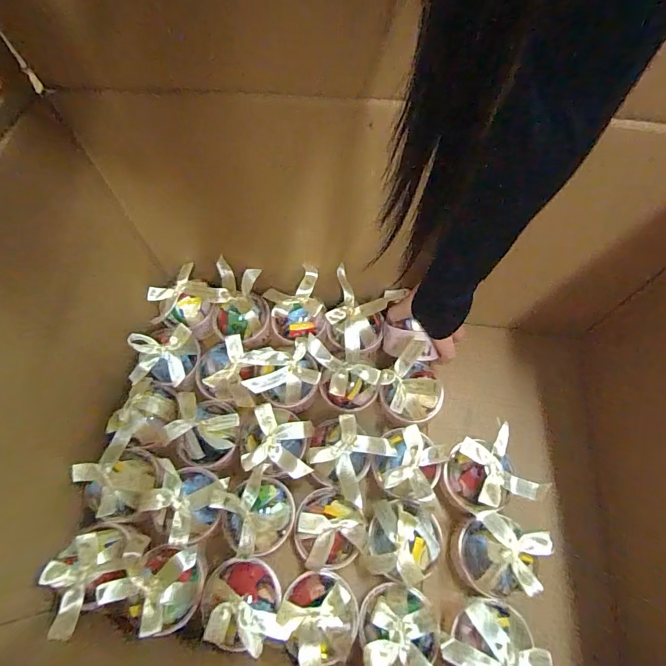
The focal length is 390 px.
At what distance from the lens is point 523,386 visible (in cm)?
57.0

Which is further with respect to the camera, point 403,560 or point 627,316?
point 627,316

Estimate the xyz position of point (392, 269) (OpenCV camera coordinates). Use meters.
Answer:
(0.078, -0.083, 0.513)

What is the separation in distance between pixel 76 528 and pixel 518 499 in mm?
549

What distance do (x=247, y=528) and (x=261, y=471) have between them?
2.36 inches

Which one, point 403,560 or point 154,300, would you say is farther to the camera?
point 154,300

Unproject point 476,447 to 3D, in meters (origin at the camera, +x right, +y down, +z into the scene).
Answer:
(0.163, 0.130, 0.445)

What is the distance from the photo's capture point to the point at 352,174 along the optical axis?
0.40 metres

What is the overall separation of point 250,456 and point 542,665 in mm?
340

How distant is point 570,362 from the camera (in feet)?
1.69

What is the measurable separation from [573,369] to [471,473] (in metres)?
0.20

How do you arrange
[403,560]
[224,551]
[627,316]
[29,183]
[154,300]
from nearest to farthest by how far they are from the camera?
[29,183]
[403,560]
[627,316]
[224,551]
[154,300]

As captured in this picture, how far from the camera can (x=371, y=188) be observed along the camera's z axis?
40.9cm

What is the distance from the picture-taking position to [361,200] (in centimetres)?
42.5

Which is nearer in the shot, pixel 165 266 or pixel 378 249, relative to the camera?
pixel 378 249

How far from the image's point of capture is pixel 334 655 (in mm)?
393

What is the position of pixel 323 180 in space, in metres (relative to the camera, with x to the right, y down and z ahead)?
(-0.010, -0.162, 0.417)

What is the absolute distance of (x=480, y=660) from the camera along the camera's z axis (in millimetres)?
367

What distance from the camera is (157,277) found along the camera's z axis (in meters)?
0.56

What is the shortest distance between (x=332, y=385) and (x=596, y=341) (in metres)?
0.33

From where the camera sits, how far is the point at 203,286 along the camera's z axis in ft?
1.73

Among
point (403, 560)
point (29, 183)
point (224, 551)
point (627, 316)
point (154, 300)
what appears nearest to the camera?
point (29, 183)

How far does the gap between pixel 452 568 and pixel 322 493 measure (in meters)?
0.18
